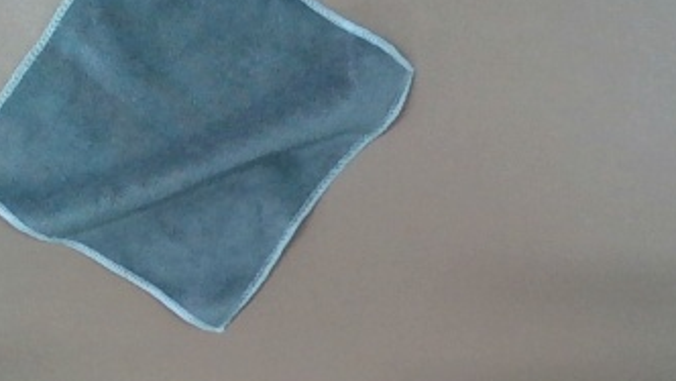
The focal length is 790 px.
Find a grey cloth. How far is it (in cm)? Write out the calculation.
Position in the image: (188, 104)
Edge pixels: (49, 29), (308, 209)
Span in pixels = sqrt((308 - 49)^2 + (209 - 29)^2) = 315 px
Physical span ≈ 21.3 cm
Depth = focal length * physical span / span in pixels = 790 * 21.3 / 315 = 53.4 cm
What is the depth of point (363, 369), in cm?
56.5
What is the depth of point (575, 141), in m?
0.53
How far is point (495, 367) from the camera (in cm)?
56.2
